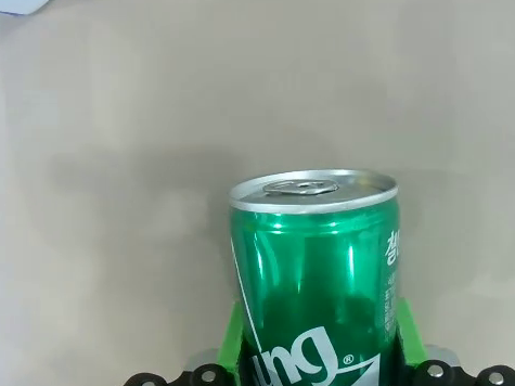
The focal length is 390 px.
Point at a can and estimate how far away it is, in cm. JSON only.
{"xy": [316, 232], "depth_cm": 9.9}
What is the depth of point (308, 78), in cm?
12.9
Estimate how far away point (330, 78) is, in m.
0.129
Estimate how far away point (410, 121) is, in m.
0.131
